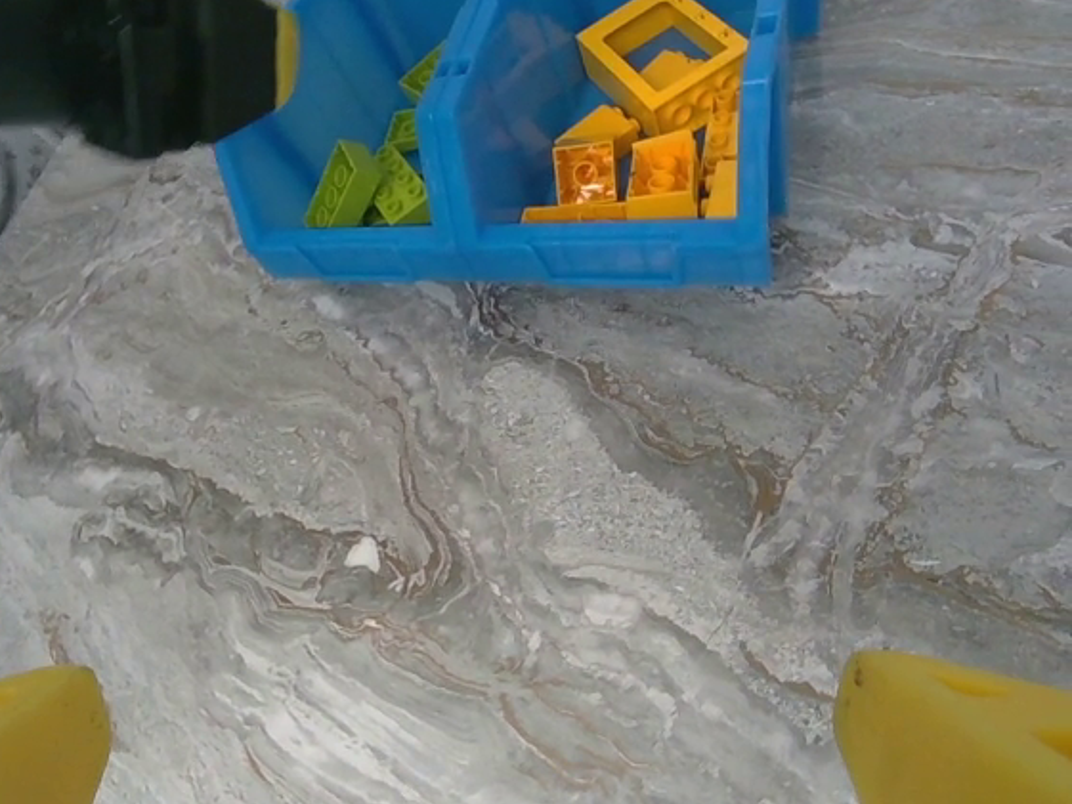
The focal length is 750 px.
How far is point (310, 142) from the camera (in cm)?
48.7
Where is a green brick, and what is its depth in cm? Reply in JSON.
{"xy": [398, 138], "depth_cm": 51.3}
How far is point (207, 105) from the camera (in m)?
0.271
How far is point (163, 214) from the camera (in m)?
0.627
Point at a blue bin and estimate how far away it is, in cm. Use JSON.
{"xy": [509, 10], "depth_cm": 39.3}
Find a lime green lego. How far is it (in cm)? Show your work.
Pixel: (348, 186)
Endpoints: (331, 225), (364, 148)
Apparent span = √((364 − 331)² + (225 − 148)²) = 84 px
True span ≈ 5.0 cm
Depth = focal length × true span ÷ apparent span = 750 × 5.0 ÷ 84 = 44.6 cm
